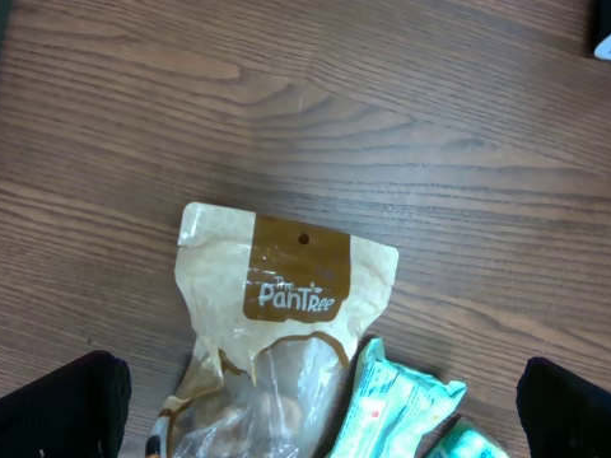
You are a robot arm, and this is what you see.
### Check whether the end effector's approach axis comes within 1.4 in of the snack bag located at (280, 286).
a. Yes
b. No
b. No

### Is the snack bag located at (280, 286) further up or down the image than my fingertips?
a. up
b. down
a. up

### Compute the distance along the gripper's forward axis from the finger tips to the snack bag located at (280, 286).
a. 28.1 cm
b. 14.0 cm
b. 14.0 cm

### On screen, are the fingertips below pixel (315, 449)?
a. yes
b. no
b. no

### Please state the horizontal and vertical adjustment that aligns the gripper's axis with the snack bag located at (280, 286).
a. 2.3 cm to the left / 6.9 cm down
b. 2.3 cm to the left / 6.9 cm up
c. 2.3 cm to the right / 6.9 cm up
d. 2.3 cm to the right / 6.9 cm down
a. 2.3 cm to the left / 6.9 cm down

